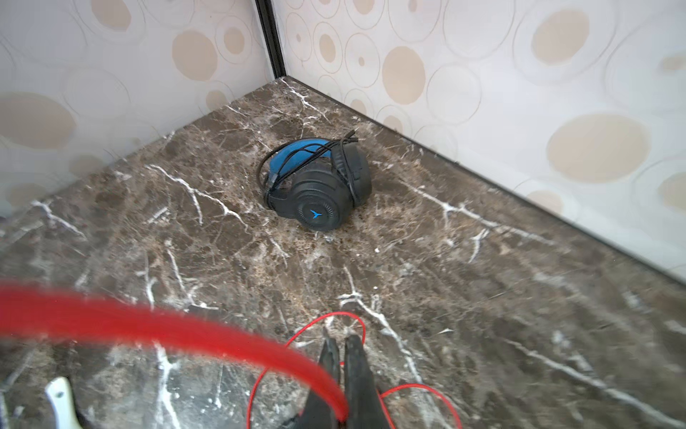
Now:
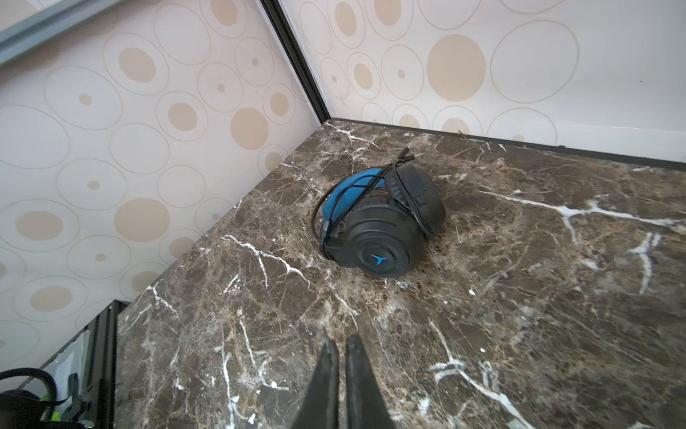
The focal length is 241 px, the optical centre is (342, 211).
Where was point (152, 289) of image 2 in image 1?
[43, 205]
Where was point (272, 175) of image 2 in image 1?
[215, 115]
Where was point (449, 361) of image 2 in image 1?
[352, 293]
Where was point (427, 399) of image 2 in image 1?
[332, 316]
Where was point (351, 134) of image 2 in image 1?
[304, 100]
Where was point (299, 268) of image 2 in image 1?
[238, 212]
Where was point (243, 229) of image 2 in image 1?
[175, 164]
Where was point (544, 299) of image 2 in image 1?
[419, 260]
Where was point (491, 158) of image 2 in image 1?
[412, 158]
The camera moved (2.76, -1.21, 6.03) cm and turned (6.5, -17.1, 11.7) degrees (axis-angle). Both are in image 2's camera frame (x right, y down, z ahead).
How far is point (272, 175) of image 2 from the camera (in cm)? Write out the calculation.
Same point in image 1: (215, 115)
Lens distortion: small
Without the rotation = (215, 115) rotated by (-6.5, 17.1, -11.7) degrees = (287, 171)
Disparity in x = 287 - 272 = 15 px
Pixels from centre = 287 - 342 = -55 px
Depth = (focal length × move right - pixels from centre × move ahead) / disparity = (241 × 2.76 - (-55) × 6.03) / 15 = (665.16 - (-331.65)) / 15 = 996.81 / 15 = 66.5 cm
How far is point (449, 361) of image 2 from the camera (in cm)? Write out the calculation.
Same point in image 1: (352, 293)
Lens distortion: small, but non-square pixels can throw off triangulation
Depth ≈ 24.5 cm
